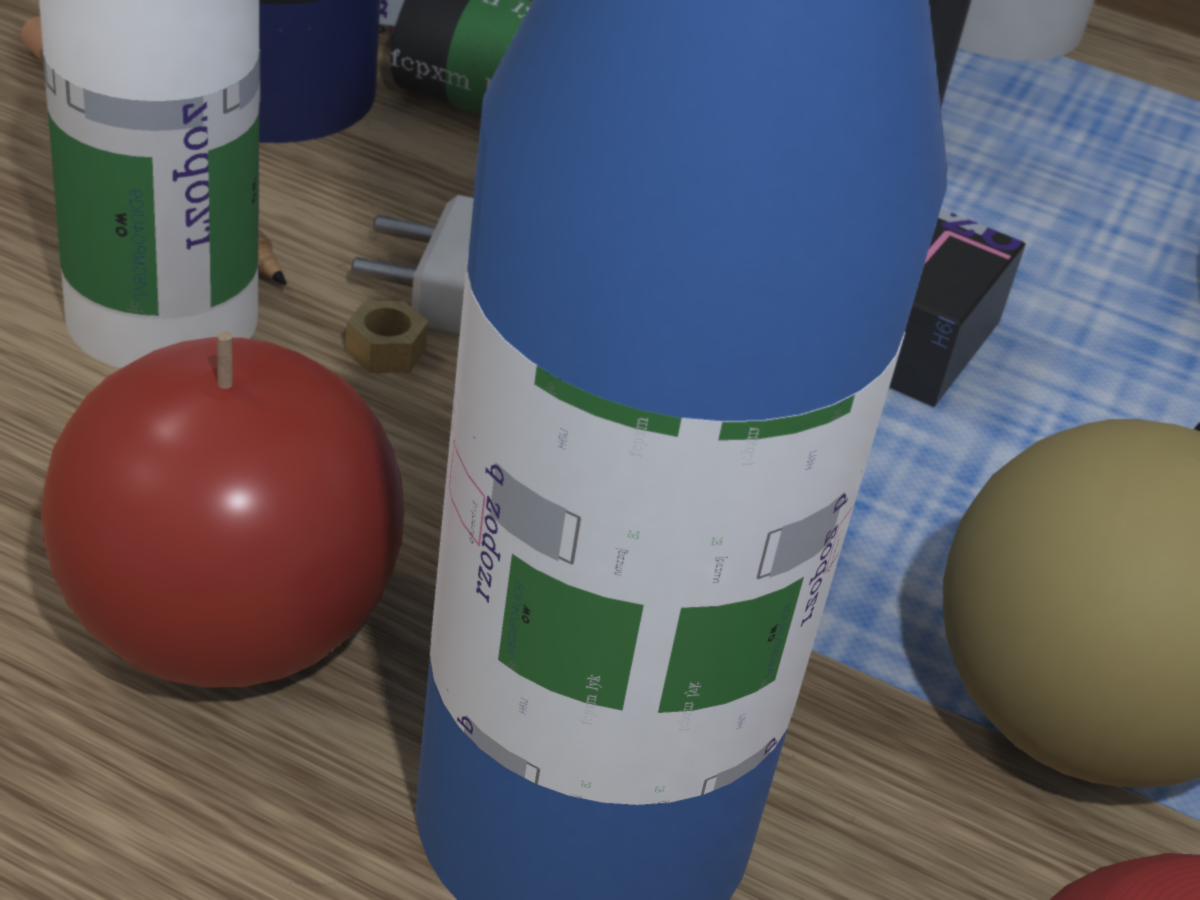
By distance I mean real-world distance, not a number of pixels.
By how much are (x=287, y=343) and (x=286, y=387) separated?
0.343ft

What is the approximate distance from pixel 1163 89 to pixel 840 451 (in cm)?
37.4

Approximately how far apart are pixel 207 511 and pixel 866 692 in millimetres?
134

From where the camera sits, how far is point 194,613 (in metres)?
0.293

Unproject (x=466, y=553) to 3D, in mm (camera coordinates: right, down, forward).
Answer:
(-19, 15, 256)

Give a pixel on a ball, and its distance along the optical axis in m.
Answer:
(1087, 602), 0.297 m

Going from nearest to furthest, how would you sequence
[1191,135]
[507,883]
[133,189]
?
1. [507,883]
2. [133,189]
3. [1191,135]

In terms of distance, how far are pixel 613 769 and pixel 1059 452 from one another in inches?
4.15

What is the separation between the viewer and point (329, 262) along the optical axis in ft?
1.422

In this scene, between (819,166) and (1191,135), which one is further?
(1191,135)

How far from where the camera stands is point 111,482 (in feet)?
0.961

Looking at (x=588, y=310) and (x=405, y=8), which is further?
(x=405, y=8)

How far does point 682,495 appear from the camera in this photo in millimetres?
228

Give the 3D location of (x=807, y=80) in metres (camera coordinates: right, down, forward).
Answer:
(0.023, -0.041, 0.199)

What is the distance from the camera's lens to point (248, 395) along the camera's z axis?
0.986 ft

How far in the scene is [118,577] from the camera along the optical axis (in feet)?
0.963

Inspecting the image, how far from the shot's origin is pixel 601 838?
0.274 meters

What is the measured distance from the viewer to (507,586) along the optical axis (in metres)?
0.249
